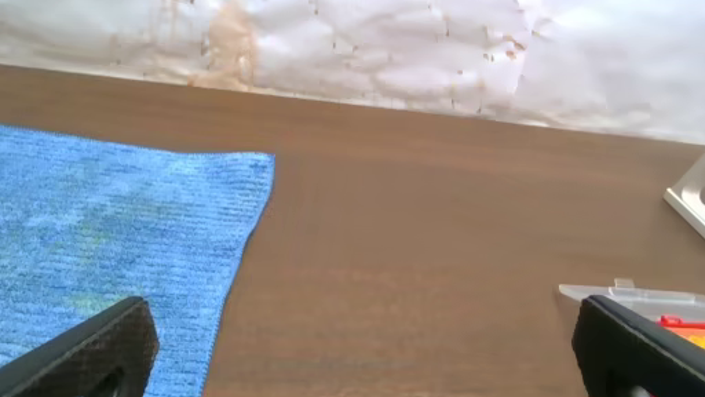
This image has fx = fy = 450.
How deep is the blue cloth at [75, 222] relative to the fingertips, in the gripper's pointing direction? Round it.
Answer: Moving straight along its axis, the tool tip reaches the level of the blue cloth at [75, 222] after 20 cm.
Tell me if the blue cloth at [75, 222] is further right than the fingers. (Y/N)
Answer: N
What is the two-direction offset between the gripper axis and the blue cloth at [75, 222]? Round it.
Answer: Aligning the claw with the blue cloth at [75, 222] in gripper coordinates takes 23 cm to the left and 12 cm down.
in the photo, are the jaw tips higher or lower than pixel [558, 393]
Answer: In the photo, the jaw tips appear higher than pixel [558, 393].
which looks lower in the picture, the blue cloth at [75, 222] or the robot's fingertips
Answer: The robot's fingertips are lower in the picture.
